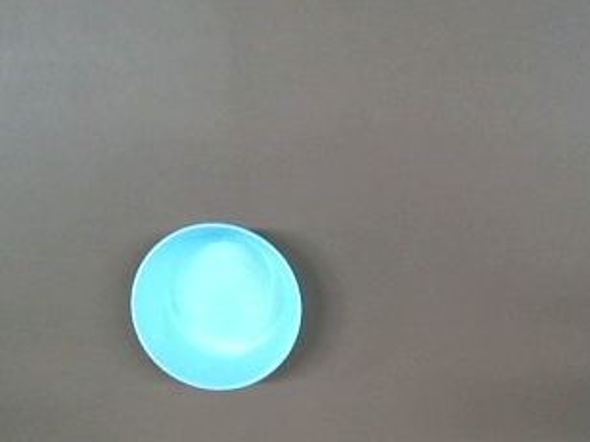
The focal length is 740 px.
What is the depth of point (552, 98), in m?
0.528
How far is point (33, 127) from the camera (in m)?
0.541
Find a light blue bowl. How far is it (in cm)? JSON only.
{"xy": [215, 303], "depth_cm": 56.1}
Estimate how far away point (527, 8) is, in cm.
51.7
